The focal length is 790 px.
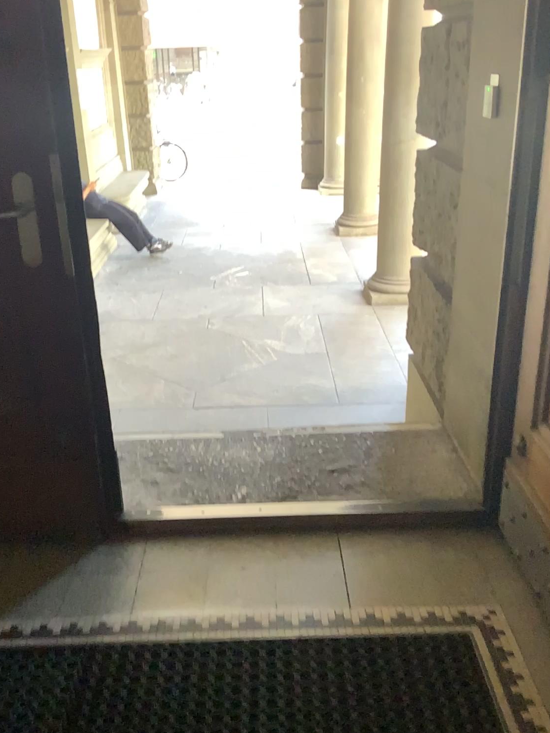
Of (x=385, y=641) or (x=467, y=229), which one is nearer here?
(x=385, y=641)

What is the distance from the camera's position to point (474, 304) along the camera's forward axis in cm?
279

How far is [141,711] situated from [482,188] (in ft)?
6.14

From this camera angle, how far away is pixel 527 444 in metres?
2.13

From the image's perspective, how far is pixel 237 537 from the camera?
247 cm

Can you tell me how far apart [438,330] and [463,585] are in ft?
4.63

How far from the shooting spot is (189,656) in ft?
6.54

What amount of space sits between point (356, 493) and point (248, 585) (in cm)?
55

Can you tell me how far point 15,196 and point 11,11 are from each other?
1.41 feet

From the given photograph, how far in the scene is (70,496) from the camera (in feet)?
7.71

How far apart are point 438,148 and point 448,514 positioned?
158cm

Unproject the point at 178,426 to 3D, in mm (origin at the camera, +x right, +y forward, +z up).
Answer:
(-610, 4954, -378)

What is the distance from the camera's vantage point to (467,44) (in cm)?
285

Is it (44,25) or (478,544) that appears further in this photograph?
(478,544)

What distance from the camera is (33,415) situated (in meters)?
2.24

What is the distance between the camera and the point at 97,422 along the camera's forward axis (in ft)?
7.58

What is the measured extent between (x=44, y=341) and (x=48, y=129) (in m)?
0.56

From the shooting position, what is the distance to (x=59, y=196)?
204cm

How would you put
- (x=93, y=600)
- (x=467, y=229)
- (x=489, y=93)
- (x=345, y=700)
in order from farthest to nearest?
(x=467, y=229)
(x=489, y=93)
(x=93, y=600)
(x=345, y=700)

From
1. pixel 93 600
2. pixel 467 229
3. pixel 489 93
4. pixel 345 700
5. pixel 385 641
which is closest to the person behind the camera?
pixel 345 700

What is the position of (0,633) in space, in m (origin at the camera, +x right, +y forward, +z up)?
(-0.74, 2.09, -0.72)

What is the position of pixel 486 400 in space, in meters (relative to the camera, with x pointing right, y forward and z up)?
(0.66, 2.48, -0.11)
